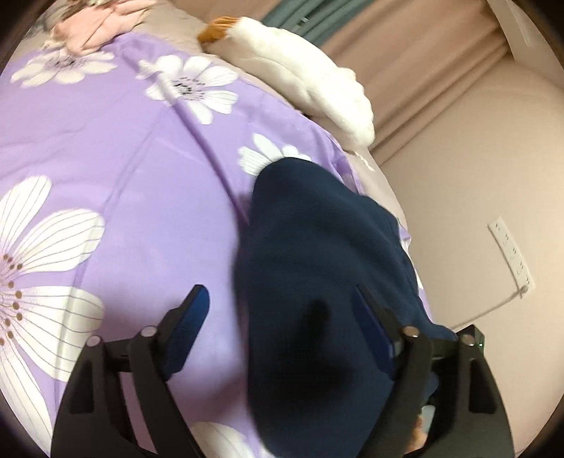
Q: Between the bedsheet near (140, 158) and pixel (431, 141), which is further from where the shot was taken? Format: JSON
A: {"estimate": "pixel (431, 141)"}
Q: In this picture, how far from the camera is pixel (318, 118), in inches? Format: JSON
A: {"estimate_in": 19.2}
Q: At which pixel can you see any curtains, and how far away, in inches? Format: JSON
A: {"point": [423, 70], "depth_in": 33.8}
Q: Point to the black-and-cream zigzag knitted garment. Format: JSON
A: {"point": null}
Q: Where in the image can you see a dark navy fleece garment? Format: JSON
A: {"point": [317, 264]}
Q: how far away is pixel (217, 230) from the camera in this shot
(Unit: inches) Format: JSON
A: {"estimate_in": 8.5}
